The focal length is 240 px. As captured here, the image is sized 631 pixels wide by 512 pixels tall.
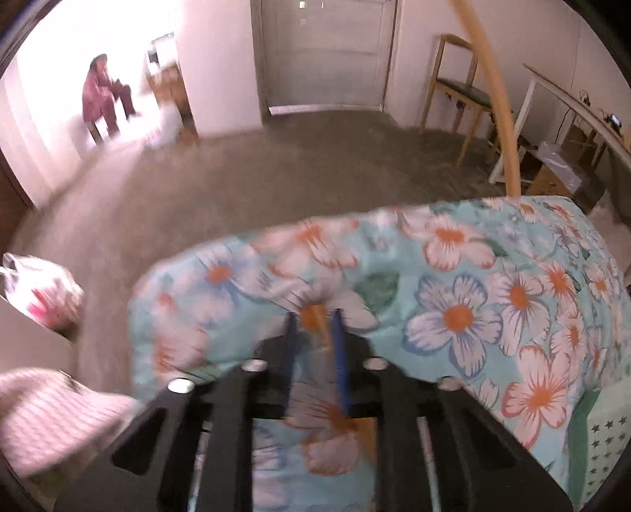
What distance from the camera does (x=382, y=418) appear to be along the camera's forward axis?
0.175ft

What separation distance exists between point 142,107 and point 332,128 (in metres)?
1.655

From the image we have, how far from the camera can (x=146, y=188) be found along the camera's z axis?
95.1cm

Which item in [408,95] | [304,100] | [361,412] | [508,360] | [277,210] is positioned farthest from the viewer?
[304,100]

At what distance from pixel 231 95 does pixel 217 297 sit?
4.371 ft

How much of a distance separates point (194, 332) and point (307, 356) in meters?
0.068

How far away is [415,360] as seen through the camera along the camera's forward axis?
0.117 meters

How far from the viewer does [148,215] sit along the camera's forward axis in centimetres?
85.0

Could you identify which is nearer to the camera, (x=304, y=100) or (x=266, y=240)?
(x=266, y=240)

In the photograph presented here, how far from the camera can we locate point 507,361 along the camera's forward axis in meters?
0.108

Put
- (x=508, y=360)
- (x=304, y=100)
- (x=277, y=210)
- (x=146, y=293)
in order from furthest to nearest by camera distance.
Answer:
(x=304, y=100) → (x=277, y=210) → (x=146, y=293) → (x=508, y=360)

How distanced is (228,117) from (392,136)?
37.16 inches

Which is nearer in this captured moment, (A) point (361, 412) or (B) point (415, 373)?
(A) point (361, 412)

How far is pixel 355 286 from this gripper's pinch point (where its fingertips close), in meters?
0.035

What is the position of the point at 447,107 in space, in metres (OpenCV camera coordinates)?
(0.876, -0.992, 1.160)

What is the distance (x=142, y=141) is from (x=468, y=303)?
6.196ft

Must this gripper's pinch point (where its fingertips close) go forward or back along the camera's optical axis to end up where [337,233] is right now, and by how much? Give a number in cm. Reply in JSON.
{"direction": "forward", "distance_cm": 4.1}

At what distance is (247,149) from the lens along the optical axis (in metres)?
1.096

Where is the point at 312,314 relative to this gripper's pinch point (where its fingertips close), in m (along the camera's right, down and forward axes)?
(-0.001, -0.007, 0.004)

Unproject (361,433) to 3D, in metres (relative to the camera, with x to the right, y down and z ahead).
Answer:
(0.024, 0.086, 0.097)

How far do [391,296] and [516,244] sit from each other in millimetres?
142

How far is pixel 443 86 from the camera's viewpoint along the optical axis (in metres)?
0.881

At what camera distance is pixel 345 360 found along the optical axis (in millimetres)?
80

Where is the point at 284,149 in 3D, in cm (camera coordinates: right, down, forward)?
(-13.9, -54.3, 109.4)

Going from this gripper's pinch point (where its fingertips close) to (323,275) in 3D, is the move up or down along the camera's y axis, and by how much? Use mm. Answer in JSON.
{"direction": "up", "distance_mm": 28}

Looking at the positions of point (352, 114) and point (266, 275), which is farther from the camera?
point (352, 114)

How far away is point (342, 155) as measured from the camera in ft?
3.512
